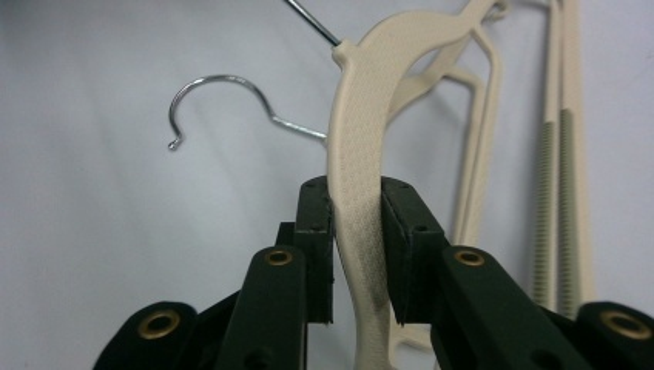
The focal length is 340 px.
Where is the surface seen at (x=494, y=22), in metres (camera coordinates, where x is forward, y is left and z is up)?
(0.229, -0.117, 0.113)

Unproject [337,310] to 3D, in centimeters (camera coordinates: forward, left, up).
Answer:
(12.6, -0.4, -4.7)

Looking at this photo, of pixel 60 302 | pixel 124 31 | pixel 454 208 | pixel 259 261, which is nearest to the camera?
pixel 259 261

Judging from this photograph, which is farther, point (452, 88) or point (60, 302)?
point (452, 88)

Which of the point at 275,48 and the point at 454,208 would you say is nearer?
the point at 454,208

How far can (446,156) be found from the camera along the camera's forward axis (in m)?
0.171

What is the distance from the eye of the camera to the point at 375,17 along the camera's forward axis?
0.214 meters

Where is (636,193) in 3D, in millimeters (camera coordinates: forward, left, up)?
(177, -166, -4)

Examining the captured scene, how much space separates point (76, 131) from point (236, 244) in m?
0.090

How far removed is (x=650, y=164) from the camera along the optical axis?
18.8 cm

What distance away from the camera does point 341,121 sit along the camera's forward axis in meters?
0.083

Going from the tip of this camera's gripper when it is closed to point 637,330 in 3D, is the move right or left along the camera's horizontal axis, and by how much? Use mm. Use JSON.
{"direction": "right", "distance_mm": 42}

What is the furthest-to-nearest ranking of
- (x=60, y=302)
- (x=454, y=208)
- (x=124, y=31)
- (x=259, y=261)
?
(x=124, y=31)
(x=454, y=208)
(x=60, y=302)
(x=259, y=261)

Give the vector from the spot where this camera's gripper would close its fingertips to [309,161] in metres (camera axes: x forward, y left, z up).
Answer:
(0.047, 0.017, 0.020)

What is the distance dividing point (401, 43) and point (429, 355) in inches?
4.00

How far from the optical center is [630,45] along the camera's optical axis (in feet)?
0.784

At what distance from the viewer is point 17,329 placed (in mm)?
113

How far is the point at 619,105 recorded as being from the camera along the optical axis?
0.681 feet

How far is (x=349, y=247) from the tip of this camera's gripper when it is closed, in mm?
27

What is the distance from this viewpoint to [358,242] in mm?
87

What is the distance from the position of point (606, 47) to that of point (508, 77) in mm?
96

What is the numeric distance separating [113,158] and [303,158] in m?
0.083

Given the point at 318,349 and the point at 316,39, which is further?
the point at 316,39

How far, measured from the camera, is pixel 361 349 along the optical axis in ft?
0.298

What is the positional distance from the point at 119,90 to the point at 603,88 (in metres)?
0.284

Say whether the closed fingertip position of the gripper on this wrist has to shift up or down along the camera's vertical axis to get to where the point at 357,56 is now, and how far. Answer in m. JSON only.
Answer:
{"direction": "up", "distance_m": 0.041}

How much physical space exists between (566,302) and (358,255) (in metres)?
0.110
